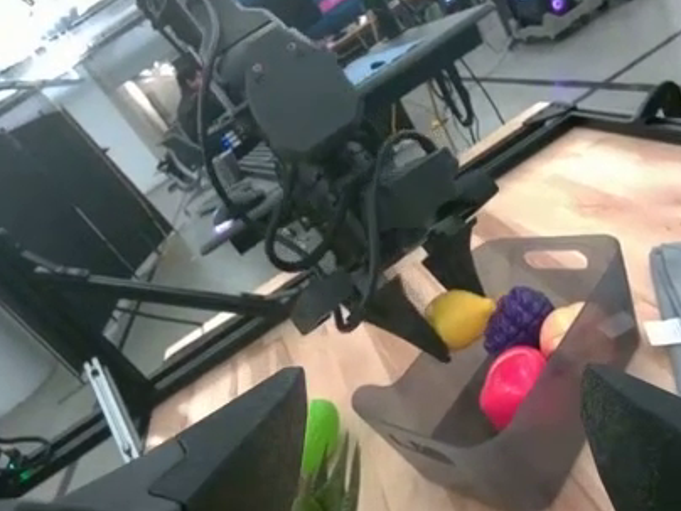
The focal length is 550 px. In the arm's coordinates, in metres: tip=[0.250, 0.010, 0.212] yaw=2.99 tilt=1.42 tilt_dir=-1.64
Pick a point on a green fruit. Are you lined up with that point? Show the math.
Green fruit: at (321, 425)
Where the gripper would land if lowered vertically: below the image
Error right in the image ≈ -0.188 m
Error up in the image ≈ 0.262 m
Image right, in the arm's axes = (cos(yaw), sin(yaw)) = (cos(2.99), sin(2.99)) = (-0.989, 0.151)
Image up, in the arm's axes = (-sin(yaw), cos(yaw)) = (-0.151, -0.989)
Move = error right * image right + error up * image up = -0.188 * (-0.989, 0.151) + 0.262 * (-0.151, -0.989) = (0.146, -0.288) m
New position = tip + move = (0.250, 0.010) + (0.146, -0.288) = (0.396, -0.278) m
Distance to move = sqrt(0.146^2 + (-0.288)^2) = 0.323 m
Lined up (within 0.02 m)? 0.323 >= 0.02, so no
